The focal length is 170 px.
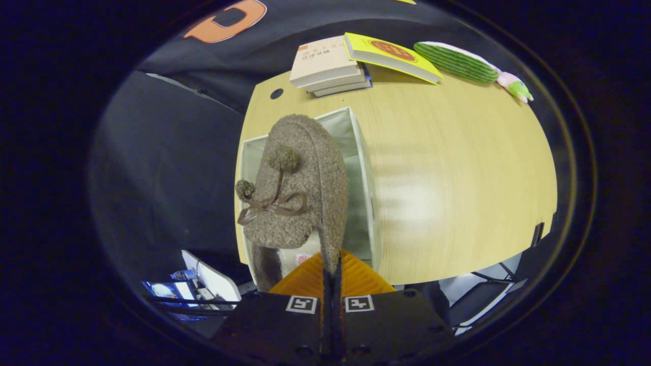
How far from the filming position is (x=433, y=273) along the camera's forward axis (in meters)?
0.263

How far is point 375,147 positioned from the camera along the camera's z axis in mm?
350

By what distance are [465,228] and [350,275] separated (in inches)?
12.11

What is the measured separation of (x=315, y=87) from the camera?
35.1 centimetres

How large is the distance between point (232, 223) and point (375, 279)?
110.4 cm

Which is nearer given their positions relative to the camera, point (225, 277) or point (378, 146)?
point (378, 146)

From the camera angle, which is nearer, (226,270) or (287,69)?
(287,69)

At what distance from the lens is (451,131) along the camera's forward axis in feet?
0.941

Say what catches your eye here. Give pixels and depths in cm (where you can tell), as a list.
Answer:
- shoe [300, 193]
- tabletop [457, 178]: 27.5 cm
- open storage box [364, 167]

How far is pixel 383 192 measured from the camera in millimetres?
331

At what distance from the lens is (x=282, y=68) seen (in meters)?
0.519

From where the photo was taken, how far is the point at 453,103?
28.5 centimetres

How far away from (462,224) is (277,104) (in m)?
0.652

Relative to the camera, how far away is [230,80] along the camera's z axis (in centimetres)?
52.6

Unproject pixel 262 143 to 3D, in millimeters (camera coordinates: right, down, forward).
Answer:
(-115, -89, 252)

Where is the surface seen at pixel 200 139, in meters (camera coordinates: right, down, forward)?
(-0.719, -0.316, 0.665)

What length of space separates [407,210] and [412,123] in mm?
224

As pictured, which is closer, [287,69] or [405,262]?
[405,262]
